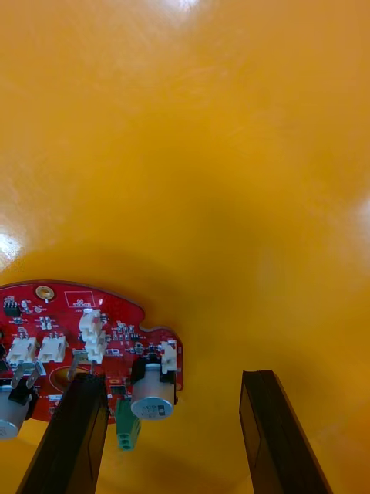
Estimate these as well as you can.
Q1. will need to grip the grey cylinder-shaped component @ x=148, y=398, how wide is it
[millimetres]
A1. 15

Q2. how far away is the grey cylinder-shaped component @ x=148, y=398 from the camera in this shot
[millimetres]
A2. 107

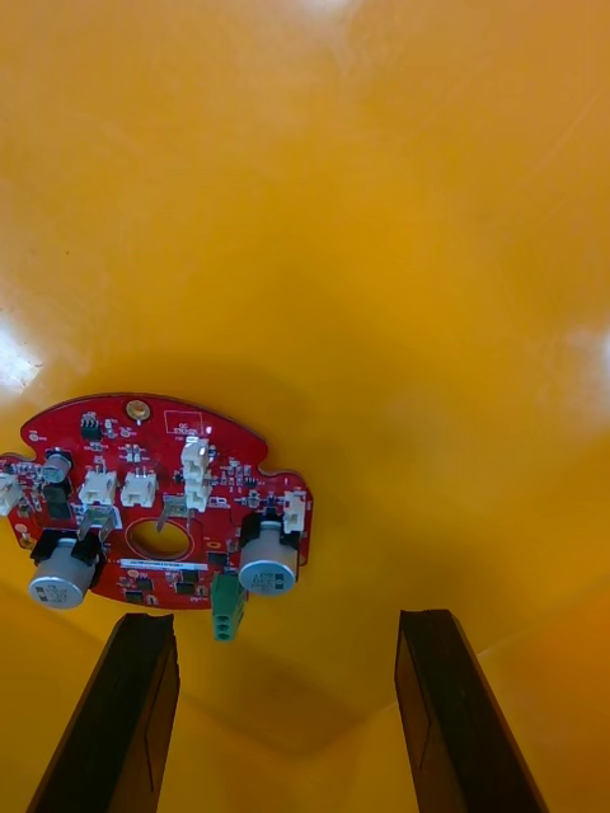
Q3. how far away is the grey cylinder-shaped component @ x=266, y=563 from the camera in this shot
[millimetres]
A3. 132

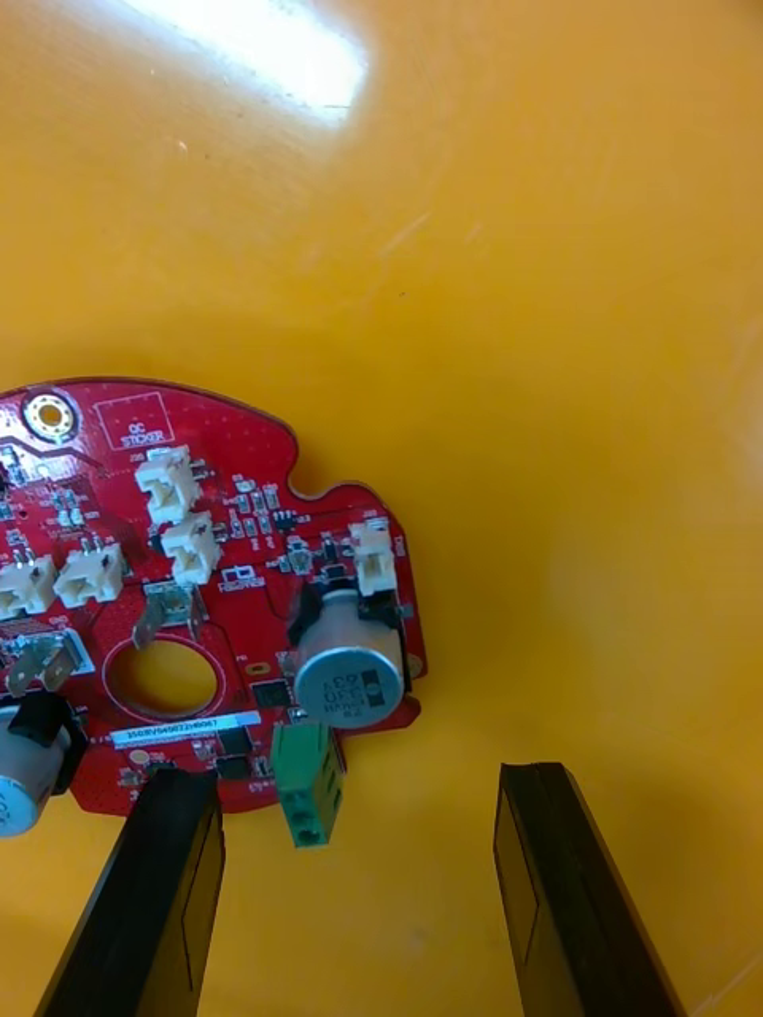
Q4. how far away is the circuit board @ x=80, y=479 from the camera in this shot
[millimetres]
A4. 93

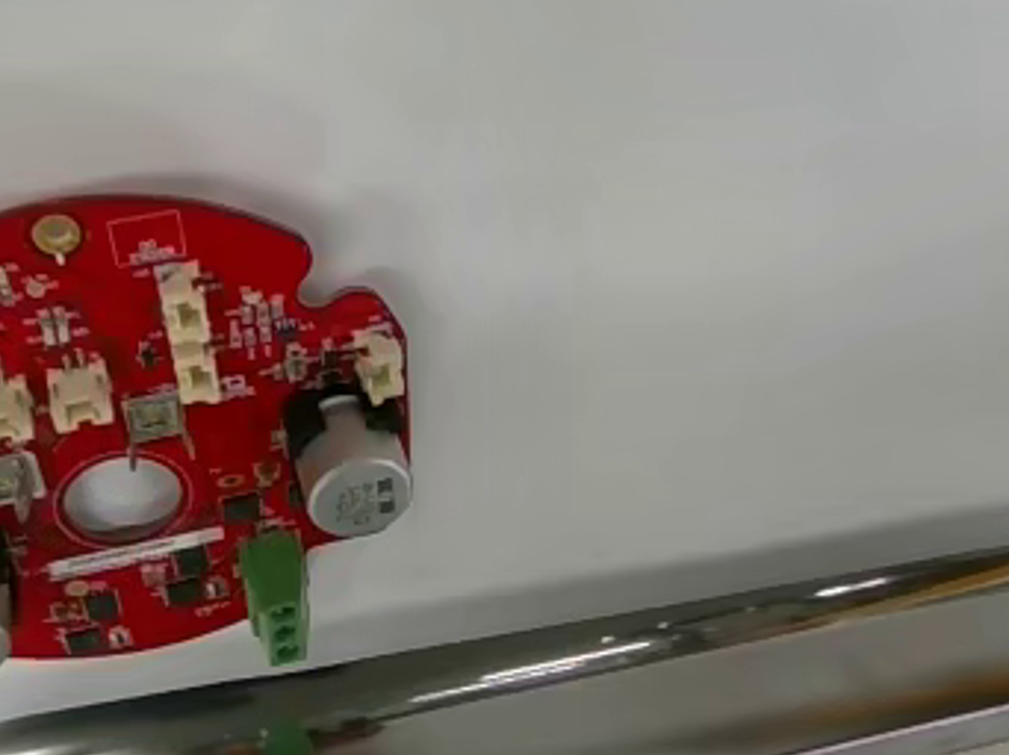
Q5. how far away is the grey cylinder-shaped component @ x=349, y=473 from the camera in this shot
[millimetres]
A5. 163

